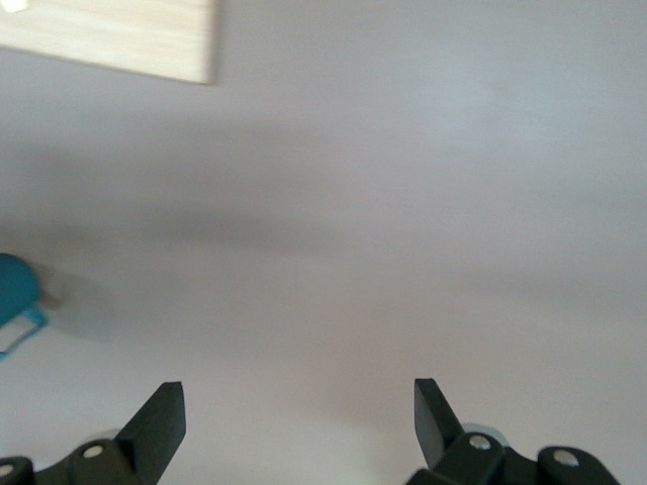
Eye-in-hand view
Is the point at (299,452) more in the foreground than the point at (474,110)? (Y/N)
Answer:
N
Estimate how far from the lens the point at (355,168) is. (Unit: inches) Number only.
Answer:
15.8
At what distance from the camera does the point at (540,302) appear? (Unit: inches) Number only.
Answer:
17.4
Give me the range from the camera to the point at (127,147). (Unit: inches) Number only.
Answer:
15.8
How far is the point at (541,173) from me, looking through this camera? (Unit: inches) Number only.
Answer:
15.6
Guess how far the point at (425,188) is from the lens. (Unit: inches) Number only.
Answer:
16.0
